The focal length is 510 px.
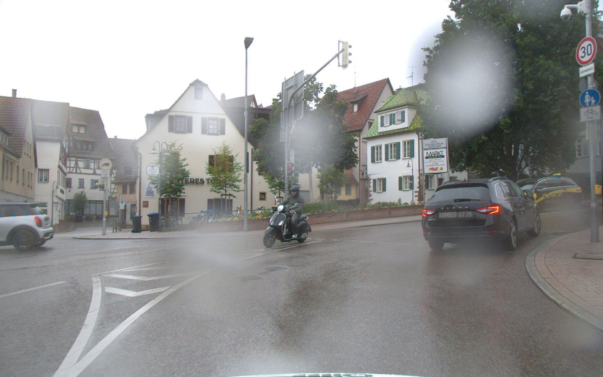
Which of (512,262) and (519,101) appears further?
(519,101)

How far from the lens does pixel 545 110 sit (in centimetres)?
2913

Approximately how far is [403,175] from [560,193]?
2790cm

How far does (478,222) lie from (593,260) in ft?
6.63

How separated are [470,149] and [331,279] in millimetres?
26302

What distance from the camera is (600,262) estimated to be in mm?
8217

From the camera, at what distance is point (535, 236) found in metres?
12.3

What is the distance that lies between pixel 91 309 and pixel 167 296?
1031mm

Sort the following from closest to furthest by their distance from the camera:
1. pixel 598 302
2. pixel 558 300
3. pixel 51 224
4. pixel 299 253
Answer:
pixel 598 302 < pixel 558 300 < pixel 299 253 < pixel 51 224

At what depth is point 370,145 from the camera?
54148mm

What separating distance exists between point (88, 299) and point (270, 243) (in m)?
7.51

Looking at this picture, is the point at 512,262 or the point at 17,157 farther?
the point at 17,157

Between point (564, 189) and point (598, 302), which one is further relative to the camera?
point (564, 189)

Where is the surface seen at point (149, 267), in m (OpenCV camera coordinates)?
(-3.16, 1.57, 10.21)

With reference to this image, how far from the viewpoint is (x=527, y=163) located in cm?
3291

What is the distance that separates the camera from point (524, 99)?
3271cm

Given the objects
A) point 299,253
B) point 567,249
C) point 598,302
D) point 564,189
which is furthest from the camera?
point 564,189

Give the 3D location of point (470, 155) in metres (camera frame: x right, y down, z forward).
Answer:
(10.68, -1.90, 33.09)

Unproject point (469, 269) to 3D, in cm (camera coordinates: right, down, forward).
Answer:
(319, 156, 993)

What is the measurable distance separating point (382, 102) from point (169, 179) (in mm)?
35781

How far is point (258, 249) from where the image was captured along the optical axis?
43.6ft

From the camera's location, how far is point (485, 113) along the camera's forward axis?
29768 millimetres

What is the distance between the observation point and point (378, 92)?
64.2 m
